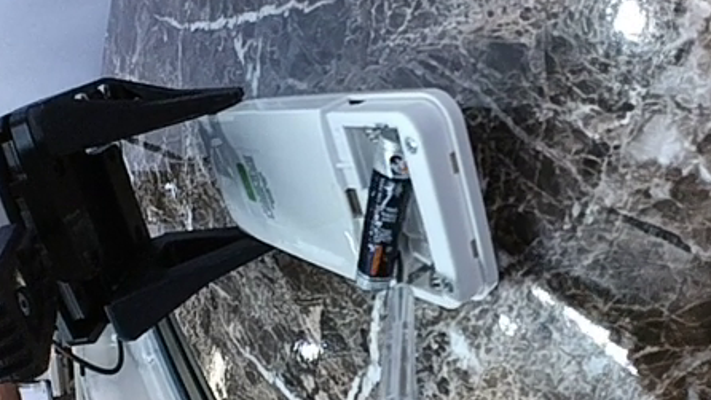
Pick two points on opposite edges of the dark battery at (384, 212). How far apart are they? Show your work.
True span ≈ 1.0 cm
Edges: (365, 209), (404, 216)
Span in the image = √((404 - 365)² + (216 - 209)²) = 40 px
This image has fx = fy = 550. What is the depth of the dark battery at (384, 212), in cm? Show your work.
Depth = focal length × true span / span in the image = 550 × 1.0 / 40 = 13.8 cm
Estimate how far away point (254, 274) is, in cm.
25.5
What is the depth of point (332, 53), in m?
0.198
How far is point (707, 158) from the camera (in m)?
0.097
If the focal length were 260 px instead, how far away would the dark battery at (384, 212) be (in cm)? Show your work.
Depth = focal length × true span / span in the image = 260 × 1.0 / 40 = 6.5 cm
